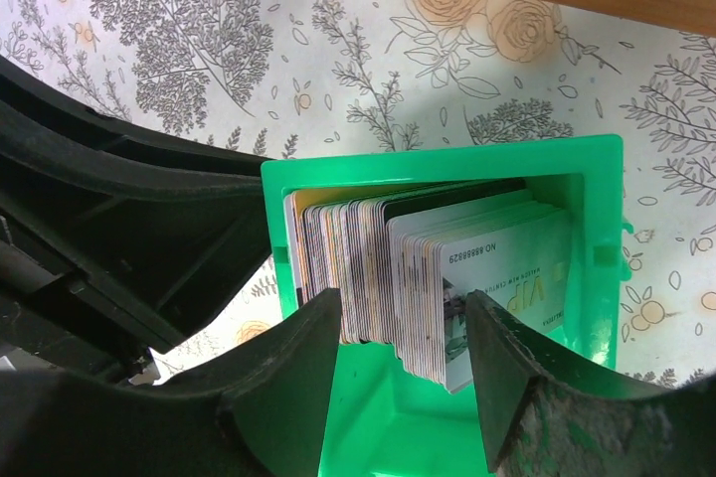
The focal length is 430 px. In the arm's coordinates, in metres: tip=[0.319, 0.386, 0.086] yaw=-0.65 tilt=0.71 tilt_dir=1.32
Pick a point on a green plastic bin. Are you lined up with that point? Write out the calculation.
Green plastic bin: at (402, 432)
Spot straight below the gripper: (402, 296)
Gap right in the image ≈ -0.025 m
Gap up in the image ≈ -0.109 m
Image right, in the arm's axes = (cos(yaw), sin(yaw)) = (cos(-0.65), sin(-0.65)) = (0.796, -0.605)
Image up, in the arm's axes = (-sin(yaw), cos(yaw)) = (0.605, 0.796)
Move = gap right × image right + gap up × image up = -0.025 × (0.796, -0.605) + (-0.109) × (0.605, 0.796) = (-0.086, -0.072) m
Goal = tip + move = (0.319, 0.386) + (-0.086, -0.072) = (0.233, 0.314) m
Distance to move = √((-0.086)² + (-0.072)²) = 0.112 m
Lined up (within 0.02 m)? 0.112 ≥ 0.02, so no
